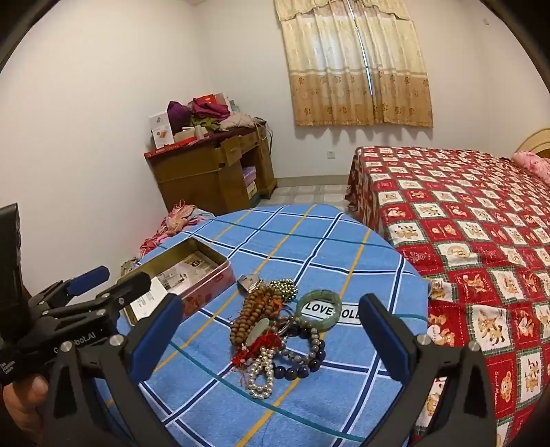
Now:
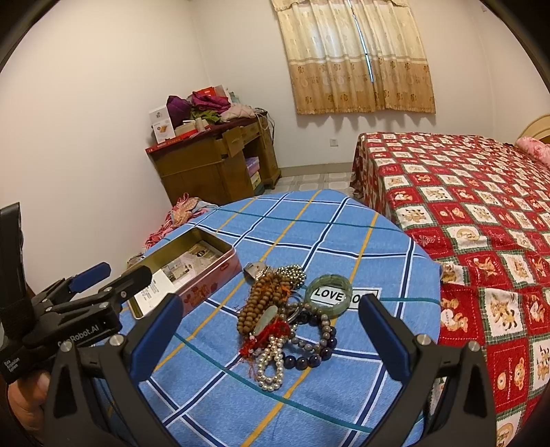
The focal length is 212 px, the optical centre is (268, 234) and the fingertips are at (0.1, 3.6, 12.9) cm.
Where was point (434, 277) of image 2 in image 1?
[422, 294]
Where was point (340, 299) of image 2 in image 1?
[330, 313]
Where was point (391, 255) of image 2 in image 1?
[381, 272]
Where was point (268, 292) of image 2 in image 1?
[261, 304]
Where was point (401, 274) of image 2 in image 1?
[390, 291]
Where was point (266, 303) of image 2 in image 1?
[258, 315]
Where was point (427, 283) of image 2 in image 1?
[415, 300]
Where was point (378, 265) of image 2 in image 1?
[368, 282]
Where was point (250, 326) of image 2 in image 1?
[243, 337]
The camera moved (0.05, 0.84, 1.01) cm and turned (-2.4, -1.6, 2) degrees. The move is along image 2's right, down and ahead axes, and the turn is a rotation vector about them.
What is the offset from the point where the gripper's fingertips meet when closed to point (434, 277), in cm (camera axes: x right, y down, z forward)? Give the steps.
Match in image 1: (422, 294)
Lens distortion: too large to triangulate
Depth by eye ≈ 20.2 cm
Right of the camera ≈ 21.0 cm
Down from the camera ≈ 5.4 cm
From the fingertips = (right, down, depth) − fingertips = (21.0, 5.4, 20.2) − (0.1, 3.6, 12.9) = (20.9, 1.8, 7.3) cm
Is that point where the fingertips would close? no
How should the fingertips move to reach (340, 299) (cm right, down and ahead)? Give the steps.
Match in image 1: (330, 313)
Lens distortion: small
With the camera's turn undone = (330, 313) rotated by (2.4, 1.6, -2) degrees = (338, 301)
Parallax in x = 338 − 340 = -2 px, too small to triangulate
Depth by eye ≈ 25.8 cm
Right of the camera ≈ 9.5 cm
Down from the camera ≈ 8.5 cm
From the fingertips = (right, down, depth) − fingertips = (9.5, 8.5, 25.8) − (0.1, 3.6, 12.9) = (9.4, 4.9, 12.9) cm
Is that point where the fingertips would close? no
